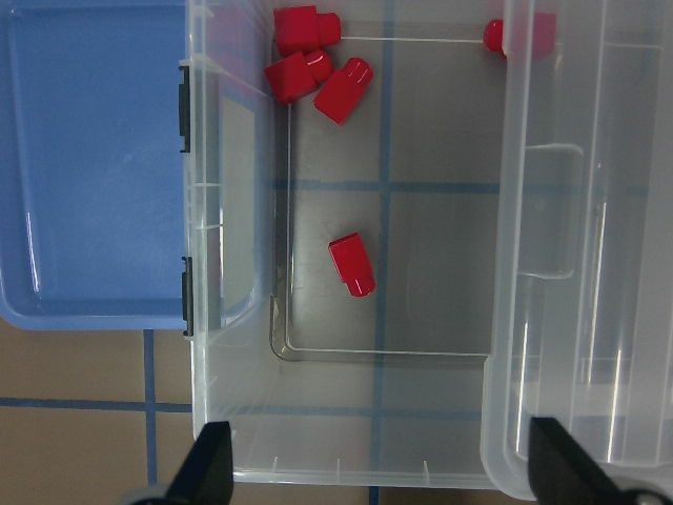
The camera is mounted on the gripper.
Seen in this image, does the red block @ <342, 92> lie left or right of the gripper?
left
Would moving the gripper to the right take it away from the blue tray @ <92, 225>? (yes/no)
yes
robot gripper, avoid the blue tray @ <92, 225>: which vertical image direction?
down
